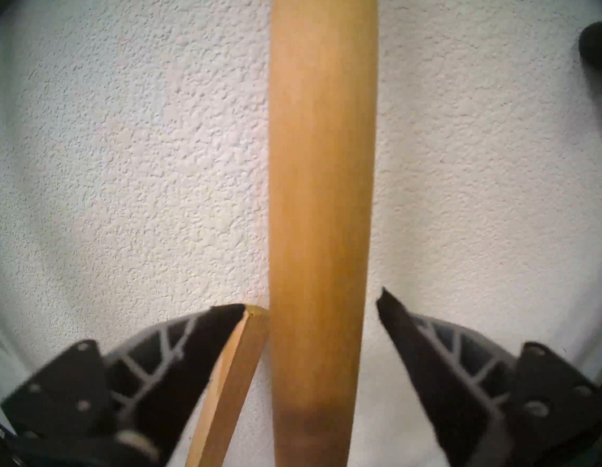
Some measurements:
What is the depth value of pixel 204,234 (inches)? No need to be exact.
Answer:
6 inches
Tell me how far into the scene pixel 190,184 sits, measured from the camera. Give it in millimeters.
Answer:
141 millimeters
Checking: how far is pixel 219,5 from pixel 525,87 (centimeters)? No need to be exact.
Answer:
17 centimeters
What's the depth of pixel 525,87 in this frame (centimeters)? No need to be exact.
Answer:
12 centimeters
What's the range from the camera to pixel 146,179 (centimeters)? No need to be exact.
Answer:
14 centimeters
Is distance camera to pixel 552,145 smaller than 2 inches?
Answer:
No
